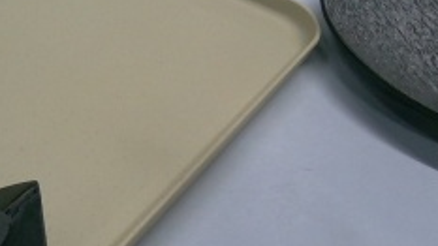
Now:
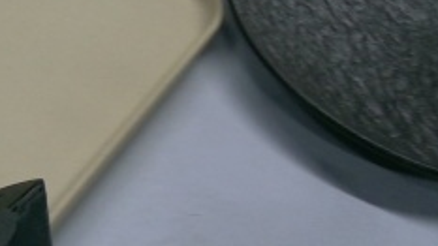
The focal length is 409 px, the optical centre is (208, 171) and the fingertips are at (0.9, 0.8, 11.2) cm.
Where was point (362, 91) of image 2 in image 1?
[435, 91]
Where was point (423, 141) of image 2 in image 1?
out of view
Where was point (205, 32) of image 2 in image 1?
[307, 46]
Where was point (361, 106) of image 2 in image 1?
[437, 99]
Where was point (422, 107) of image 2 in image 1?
out of view
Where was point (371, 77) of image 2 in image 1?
out of view
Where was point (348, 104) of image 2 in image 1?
[425, 97]
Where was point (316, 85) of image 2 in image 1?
[399, 83]
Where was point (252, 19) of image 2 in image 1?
[346, 35]
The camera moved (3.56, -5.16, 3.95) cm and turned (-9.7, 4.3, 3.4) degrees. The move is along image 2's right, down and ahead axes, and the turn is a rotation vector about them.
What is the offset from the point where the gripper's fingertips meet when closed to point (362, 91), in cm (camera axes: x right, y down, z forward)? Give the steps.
In image 1: (435, 91)
Lens distortion: small
Without the rotation = (435, 91) rotated by (9.7, -4.3, -3.4) degrees = (399, 8)
Disparity in y = 8 − 91 = -83 px
Pixels from centre = 8 − 171 = -163 px
Depth = (focal length × move down − pixels from centre × move ahead) / disparity = (409 × (-5.16) − (-163) × 3.95) / (-83) = (-2110.44 − (-643.85)) / (-83) = -1466.59 / (-83) = 17.7 cm
Right of the camera = (x − centre x) × depth / focal length = (362 − 208) × 17.7 / 409 = 6.7 cm
Down from the camera = (y − centre y) × depth / focal length = (91 − 171) × 17.7 / 409 = -3.5 cm
Offset = (right, down, depth) − fingertips = (6.7, -3.5, 17.7) − (0.9, 0.8, 11.2) = (5.8, -4.3, 6.5) cm
Is that point where the fingertips would close? no
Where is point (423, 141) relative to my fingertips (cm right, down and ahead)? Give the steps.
In image 1: out of view, so can't triangulate
Depth by eye ≈ 16.1 cm
Right of the camera = (x − centre x) × depth / focal length = (423 − 208) × 16.1 / 409 = 8.5 cm
Down from the camera = (y − centre y) × depth / focal length = (141 − 171) × 16.1 / 409 = -1.2 cm
Offset = (right, down, depth) − fingertips = (8.5, -1.2, 16.1) − (0.9, 0.8, 11.2) = (7.6, -2.0, 4.9) cm
Is that point where the fingertips would close? no
